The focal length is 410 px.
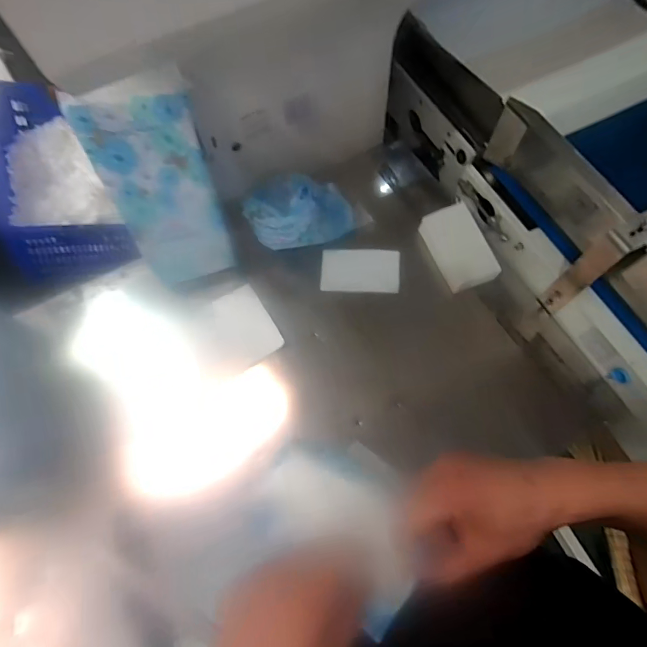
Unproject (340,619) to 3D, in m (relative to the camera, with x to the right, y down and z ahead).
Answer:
(0.012, 0.212, 0.294)

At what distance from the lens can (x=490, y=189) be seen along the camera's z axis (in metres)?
0.787

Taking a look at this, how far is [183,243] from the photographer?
0.711 metres

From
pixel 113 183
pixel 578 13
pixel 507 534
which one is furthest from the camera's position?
pixel 578 13

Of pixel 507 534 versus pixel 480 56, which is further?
pixel 480 56

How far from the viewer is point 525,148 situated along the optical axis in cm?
74.4

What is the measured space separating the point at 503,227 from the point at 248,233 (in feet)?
1.594

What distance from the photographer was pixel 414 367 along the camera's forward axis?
853 millimetres

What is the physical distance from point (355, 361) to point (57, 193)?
4.234 feet

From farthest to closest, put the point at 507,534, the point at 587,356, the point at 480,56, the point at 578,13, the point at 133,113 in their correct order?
the point at 480,56 → the point at 578,13 → the point at 587,356 → the point at 133,113 → the point at 507,534

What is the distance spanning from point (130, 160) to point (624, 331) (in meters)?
0.812

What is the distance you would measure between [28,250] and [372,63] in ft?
3.790

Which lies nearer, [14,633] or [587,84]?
[14,633]

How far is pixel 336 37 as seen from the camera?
740mm

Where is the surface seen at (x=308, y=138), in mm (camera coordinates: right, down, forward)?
(-31, -375, 833)

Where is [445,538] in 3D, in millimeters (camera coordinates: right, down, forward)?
(90, 161, 309)

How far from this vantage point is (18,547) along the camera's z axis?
66.8cm

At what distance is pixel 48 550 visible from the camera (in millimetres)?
686

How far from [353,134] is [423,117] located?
7.28 inches

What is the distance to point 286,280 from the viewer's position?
81.7 centimetres

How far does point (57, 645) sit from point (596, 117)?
1.404 meters

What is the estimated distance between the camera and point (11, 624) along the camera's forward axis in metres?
0.629
